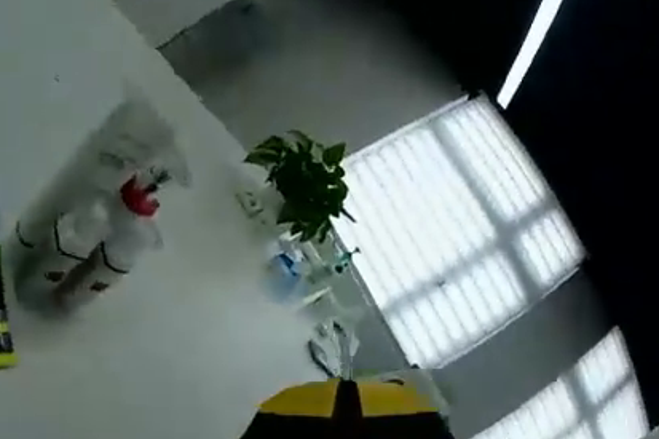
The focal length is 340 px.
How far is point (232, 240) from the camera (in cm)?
79.6
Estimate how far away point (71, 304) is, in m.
0.221
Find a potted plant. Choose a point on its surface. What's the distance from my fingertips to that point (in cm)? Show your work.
Where the fingertips would meet: pixel (335, 354), depth ≈ 12.4 cm
Potted plant: pixel (303, 170), depth ≈ 102.3 cm
Ahead = object depth − fingertip depth = 102.3 − 12.4 = 89.9 cm
Right of the fingertips ≈ -11.6 cm
Down from the fingertips ≈ -21.7 cm
Total distance = √(ahead² + right² + down²) = √(89.9² + (-11.6)² + (-21.7)²) = 93.2 cm
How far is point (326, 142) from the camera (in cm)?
263.3
